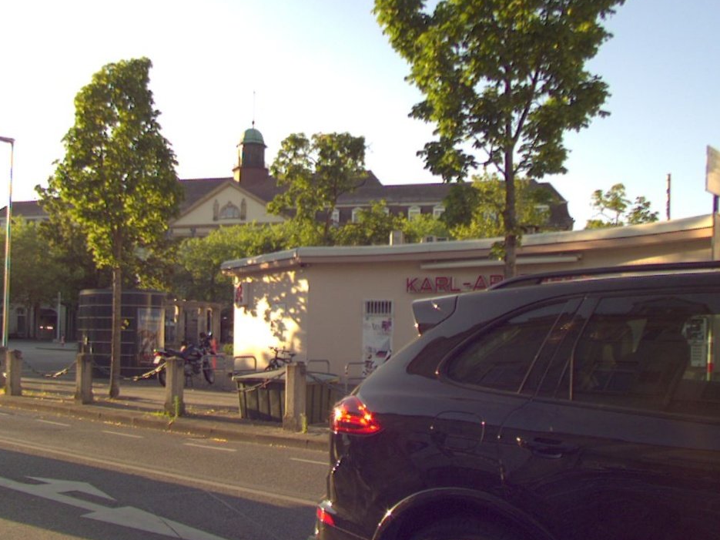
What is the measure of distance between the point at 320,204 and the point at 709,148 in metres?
24.0

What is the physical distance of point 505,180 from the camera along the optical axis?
11.1 meters

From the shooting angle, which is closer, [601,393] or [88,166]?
[601,393]

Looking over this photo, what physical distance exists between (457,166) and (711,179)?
308 centimetres

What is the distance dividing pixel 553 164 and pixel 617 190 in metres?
37.2

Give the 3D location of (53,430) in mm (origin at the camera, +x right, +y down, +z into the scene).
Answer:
(-5111, 2586, 12174)

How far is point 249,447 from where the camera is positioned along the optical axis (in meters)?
11.4

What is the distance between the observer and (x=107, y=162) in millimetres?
15255

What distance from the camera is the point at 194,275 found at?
7481cm

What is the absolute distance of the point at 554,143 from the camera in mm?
12027

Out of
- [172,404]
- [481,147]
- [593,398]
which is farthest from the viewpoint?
[172,404]

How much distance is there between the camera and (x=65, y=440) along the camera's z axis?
10597mm

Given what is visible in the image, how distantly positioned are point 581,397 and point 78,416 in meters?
12.9

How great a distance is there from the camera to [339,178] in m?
31.3

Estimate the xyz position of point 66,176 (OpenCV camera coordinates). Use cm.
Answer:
(-617, -193, 1560)

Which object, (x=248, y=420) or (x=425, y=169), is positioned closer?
(x=425, y=169)

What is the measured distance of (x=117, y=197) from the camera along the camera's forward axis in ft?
50.6

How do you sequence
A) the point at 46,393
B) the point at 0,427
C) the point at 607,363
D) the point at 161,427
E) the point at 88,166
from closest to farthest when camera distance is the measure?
the point at 607,363, the point at 0,427, the point at 161,427, the point at 88,166, the point at 46,393

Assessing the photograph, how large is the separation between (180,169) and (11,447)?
8938 millimetres

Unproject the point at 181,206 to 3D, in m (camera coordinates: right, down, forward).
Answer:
(-4.07, -1.41, 17.11)

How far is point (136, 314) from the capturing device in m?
22.4

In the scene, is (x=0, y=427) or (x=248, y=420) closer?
(x=0, y=427)

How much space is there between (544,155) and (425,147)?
1.62 metres
